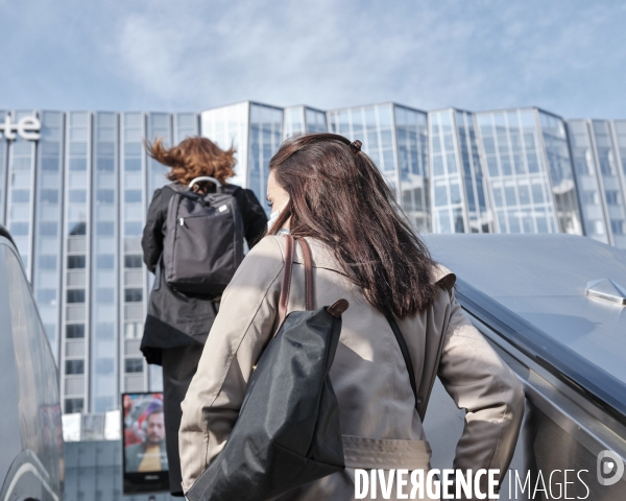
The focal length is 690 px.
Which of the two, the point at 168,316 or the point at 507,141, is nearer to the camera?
the point at 168,316

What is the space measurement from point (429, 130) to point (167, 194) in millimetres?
38985

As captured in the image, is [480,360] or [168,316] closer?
[480,360]

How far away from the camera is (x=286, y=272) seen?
1.36 meters

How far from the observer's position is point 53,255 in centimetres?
3928

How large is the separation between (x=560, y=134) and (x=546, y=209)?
5197 mm

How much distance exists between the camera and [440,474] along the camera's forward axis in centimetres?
181

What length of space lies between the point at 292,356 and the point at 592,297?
1.27m

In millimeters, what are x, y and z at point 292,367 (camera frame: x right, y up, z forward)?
(-34, -195, 1143)

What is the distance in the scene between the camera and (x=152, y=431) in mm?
7133

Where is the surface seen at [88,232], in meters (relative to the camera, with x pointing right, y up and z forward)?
(-13.03, 1.06, 39.88)

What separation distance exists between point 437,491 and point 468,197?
39.1 metres

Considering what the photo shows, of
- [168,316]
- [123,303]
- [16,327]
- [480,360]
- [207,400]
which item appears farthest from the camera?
[123,303]

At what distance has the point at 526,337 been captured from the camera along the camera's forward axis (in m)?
1.72

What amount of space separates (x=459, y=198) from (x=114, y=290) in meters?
20.4

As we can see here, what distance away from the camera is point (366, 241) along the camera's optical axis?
1.46 metres

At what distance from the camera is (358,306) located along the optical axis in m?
1.39

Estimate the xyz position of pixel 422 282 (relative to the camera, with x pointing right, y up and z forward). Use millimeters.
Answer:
(230, -67, 1450)

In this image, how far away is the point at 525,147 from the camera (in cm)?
4034

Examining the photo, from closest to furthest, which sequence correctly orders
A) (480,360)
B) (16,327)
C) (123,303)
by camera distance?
(480,360) → (16,327) → (123,303)

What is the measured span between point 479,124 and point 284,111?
38.4 ft

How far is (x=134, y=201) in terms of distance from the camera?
133 feet

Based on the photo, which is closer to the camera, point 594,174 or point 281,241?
point 281,241
